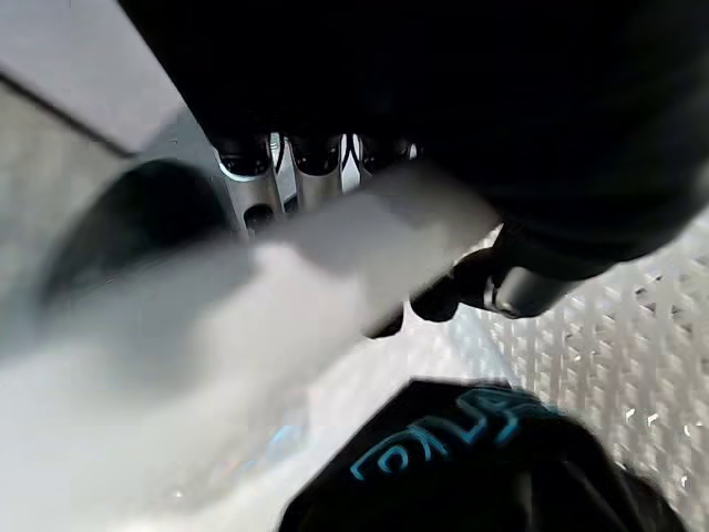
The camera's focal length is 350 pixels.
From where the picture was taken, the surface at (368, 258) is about 7.9cm away.
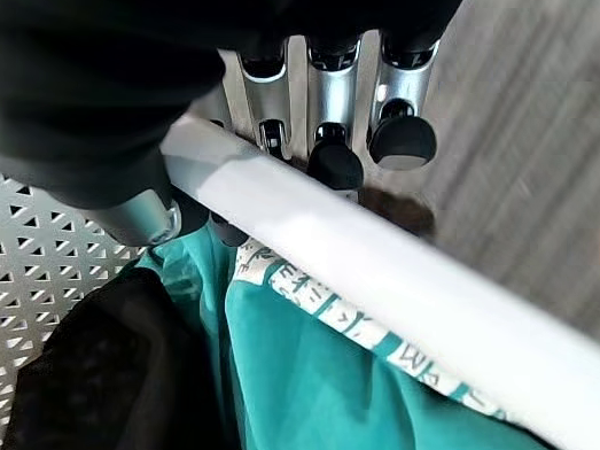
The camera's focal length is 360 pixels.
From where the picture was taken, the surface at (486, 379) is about 7.6cm away.
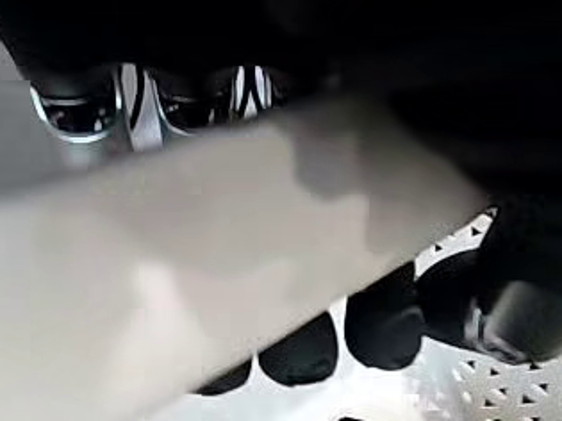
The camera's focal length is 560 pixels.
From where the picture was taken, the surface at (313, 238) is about 7.7cm away.
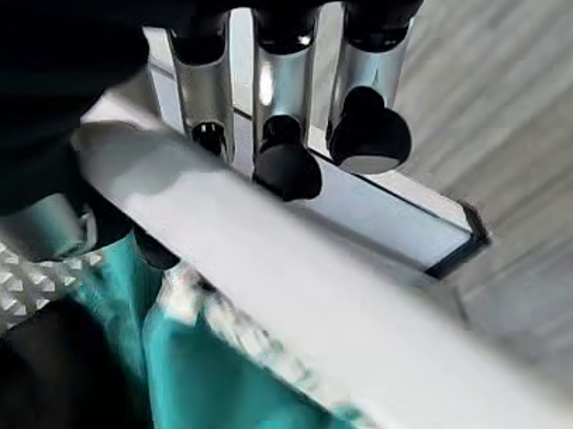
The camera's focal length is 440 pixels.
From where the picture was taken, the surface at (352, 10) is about 10.7cm away.
